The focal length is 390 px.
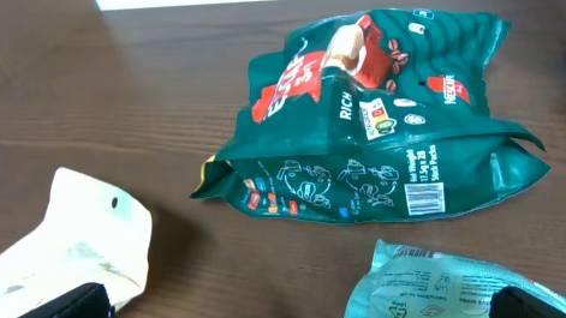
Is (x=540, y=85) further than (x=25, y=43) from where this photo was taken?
No

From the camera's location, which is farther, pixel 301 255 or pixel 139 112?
pixel 139 112

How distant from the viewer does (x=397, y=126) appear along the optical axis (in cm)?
23.4

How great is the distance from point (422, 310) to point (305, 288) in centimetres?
8.5

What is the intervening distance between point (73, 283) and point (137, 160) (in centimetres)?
16.8

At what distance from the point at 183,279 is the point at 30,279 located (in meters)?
0.093

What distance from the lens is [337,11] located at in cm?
54.9

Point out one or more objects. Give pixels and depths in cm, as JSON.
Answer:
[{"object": "small teal packet", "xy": [453, 305], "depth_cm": 17.9}]

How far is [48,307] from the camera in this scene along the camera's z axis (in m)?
0.080

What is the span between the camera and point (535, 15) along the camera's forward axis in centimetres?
45.4

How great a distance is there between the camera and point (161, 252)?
290mm

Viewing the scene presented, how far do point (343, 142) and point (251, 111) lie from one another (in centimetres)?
14.9

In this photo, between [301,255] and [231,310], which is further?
[301,255]

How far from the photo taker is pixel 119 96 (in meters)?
0.470

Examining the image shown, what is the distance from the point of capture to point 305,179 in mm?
261

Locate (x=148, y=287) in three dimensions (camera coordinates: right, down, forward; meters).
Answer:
(-0.092, 0.089, 0.270)

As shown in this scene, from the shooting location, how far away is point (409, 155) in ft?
0.743

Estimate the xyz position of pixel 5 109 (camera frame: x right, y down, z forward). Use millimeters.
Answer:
(-341, -60, 493)
